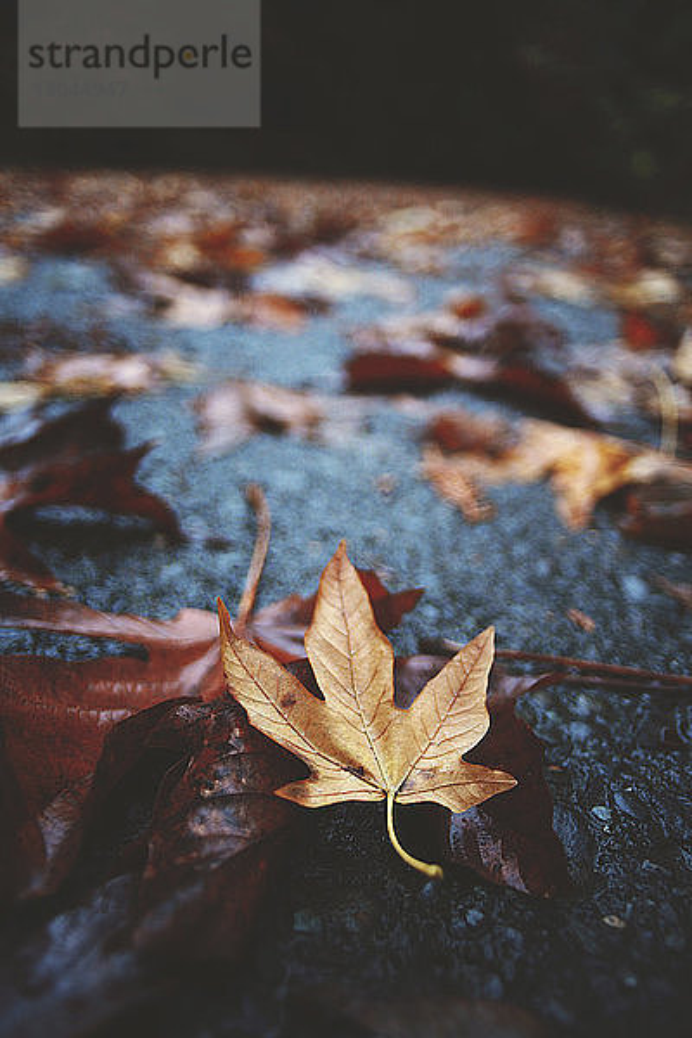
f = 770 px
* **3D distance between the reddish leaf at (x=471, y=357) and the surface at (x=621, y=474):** 164 millimetres.
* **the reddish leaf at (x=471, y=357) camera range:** 493 millimetres.
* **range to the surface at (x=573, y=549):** 336 millimetres.
